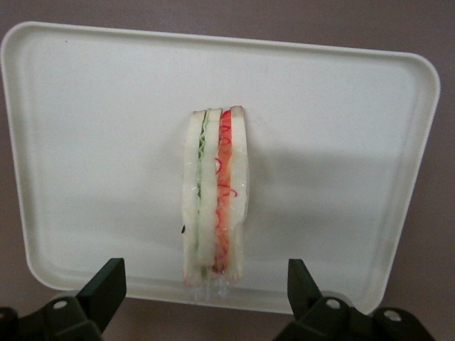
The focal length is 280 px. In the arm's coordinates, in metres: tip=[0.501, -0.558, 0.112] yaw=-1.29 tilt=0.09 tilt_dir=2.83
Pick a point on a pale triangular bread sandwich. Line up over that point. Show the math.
Pale triangular bread sandwich: pixel (215, 195)
Going straight down, the gripper lands at: (213, 241)
Error right in the picture ≈ 0.001 m
Error up in the picture ≈ 0.028 m
Picture right, in the arm's axes = (cos(yaw), sin(yaw)) = (cos(-1.29), sin(-1.29)) = (0.277, -0.961)
Picture up, in the arm's axes = (-sin(yaw), cos(yaw)) = (0.961, 0.277)
Move = error right * picture right + error up * picture up = 0.001 * (0.277, -0.961) + 0.028 * (0.961, 0.277) = (0.027, 0.007) m
Target = tip + move = (0.501, -0.558) + (0.027, 0.007) = (0.528, -0.551) m
Length of the move = sqrt(0.027^2 + 0.007^2) = 0.028 m
Already lined up (within 0.02 m)? 0.028 >= 0.02, so no
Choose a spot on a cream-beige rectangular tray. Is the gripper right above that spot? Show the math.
Cream-beige rectangular tray: pixel (84, 143)
Going straight down, the gripper lands at: (213, 241)
Error right in the picture ≈ -0.132 m
Error up in the picture ≈ 0.057 m
Picture right, in the arm's axes = (cos(yaw), sin(yaw)) = (cos(-1.29), sin(-1.29)) = (0.277, -0.961)
Picture up, in the arm's axes = (-sin(yaw), cos(yaw)) = (0.961, 0.277)
Move = error right * picture right + error up * picture up = -0.132 * (0.277, -0.961) + 0.057 * (0.961, 0.277) = (0.018, 0.143) m
Target = tip + move = (0.501, -0.558) + (0.018, 0.143) = (0.519, -0.415) m
Length of the move = sqrt(0.018^2 + 0.143^2) = 0.144 m
Lined up (within 0.02 m)? 0.144 >= 0.02, so no
